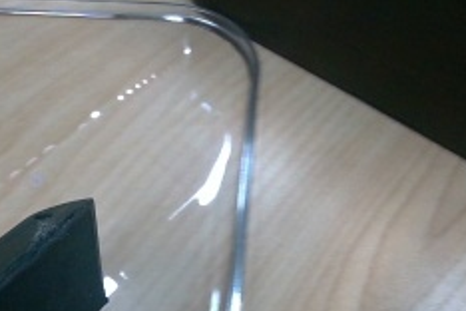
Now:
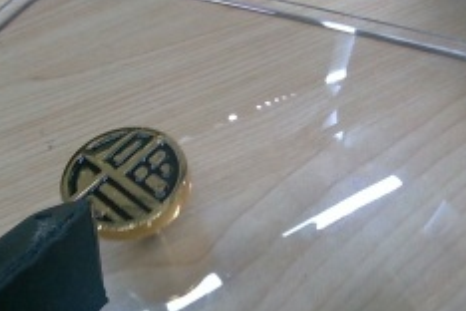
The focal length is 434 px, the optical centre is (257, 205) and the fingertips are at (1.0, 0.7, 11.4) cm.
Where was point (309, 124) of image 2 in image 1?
[4, 115]
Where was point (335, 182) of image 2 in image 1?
[25, 167]
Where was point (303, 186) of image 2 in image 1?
out of view
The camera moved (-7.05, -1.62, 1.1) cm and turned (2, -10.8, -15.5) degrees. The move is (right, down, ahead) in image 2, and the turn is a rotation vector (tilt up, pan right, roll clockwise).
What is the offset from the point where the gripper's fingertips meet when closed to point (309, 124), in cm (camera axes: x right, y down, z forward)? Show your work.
In image 1: (4, 115)
Lens distortion: small
Without the rotation = (4, 115) rotated by (-2, 10.8, 15.5) degrees = (132, 89)
Shift in x = 132 - 309 = -177 px
Pixels from centre = 132 - 257 = -125 px
Depth = (focal length · move right - pixels from centre · move ahead) / shift = (434 · (-7.05) - (-125) · 1.1) / (-177) = (-3059.7 - (-137.5)) / (-177) = -2922.2 / (-177) = 16.5 cm
Right of the camera = (x - centre x) · depth / focal length = (309 - 257) · 16.5 / 434 = 2.0 cm
Down from the camera = (y - centre y) · depth / focal length = (124 - 205) · 16.5 / 434 = -3.1 cm
Offset = (right, down, depth) - fingertips = (2.0, -3.1, 16.5) - (1.0, 0.7, 11.4) = (1.0, -3.8, 5.1) cm
Between the fingers? no
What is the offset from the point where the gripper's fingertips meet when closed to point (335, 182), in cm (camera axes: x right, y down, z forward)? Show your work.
In image 1: (25, 167)
Lens distortion: small
Without the rotation = (25, 167) rotated by (-2, 10.8, 15.5) degrees = (136, 139)
Shift in x = 136 - 335 = -199 px
Pixels from centre = 136 - 257 = -121 px
Depth = (focal length · move right - pixels from centre · move ahead) / shift = (434 · (-7.05) - (-121) · 1.1) / (-199) = (-3059.7 - (-133.1)) / (-199) = -2926.6 / (-199) = 14.7 cm
Right of the camera = (x - centre x) · depth / focal length = (335 - 257) · 14.7 / 434 = 2.6 cm
Down from the camera = (y - centre y) · depth / focal length = (182 - 205) · 14.7 / 434 = -0.8 cm
Offset = (right, down, depth) - fingertips = (2.6, -0.8, 14.7) - (1.0, 0.7, 11.4) = (1.6, -1.5, 3.3) cm
Between the fingers? no
